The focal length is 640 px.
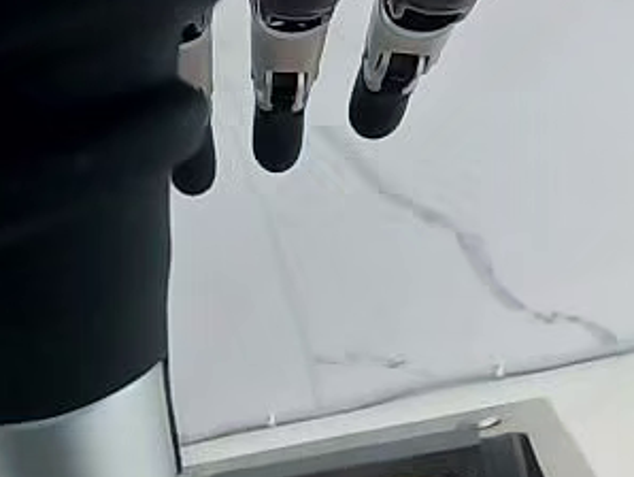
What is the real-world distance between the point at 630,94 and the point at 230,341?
0.380 m

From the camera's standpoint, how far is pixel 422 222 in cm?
59.9

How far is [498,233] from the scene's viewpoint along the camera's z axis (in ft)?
1.930

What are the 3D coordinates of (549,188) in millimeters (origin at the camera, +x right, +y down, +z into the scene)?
(185, -36, 587)

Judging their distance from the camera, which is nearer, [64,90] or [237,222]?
[64,90]

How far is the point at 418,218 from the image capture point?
1.966ft

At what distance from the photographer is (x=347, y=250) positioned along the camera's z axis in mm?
605

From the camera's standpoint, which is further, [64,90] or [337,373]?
[337,373]

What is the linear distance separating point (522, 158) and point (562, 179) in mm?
36

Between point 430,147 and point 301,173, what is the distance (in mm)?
112

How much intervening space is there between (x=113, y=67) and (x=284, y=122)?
0.623ft

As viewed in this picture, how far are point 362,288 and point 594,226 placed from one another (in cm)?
18.5

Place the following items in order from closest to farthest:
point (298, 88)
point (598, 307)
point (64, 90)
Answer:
point (64, 90)
point (298, 88)
point (598, 307)

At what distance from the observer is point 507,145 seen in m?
0.595

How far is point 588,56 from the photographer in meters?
0.592

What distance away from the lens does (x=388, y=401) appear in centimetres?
58.4

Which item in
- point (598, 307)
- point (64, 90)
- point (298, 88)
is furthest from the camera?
point (598, 307)

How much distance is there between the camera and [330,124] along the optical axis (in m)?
0.620

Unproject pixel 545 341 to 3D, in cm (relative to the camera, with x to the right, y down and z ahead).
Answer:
(18.6, 8.8, 57.1)

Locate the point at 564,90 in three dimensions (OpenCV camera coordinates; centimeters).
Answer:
(19.3, -11.3, 59.3)

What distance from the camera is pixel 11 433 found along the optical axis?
5.8 centimetres

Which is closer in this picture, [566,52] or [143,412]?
[143,412]
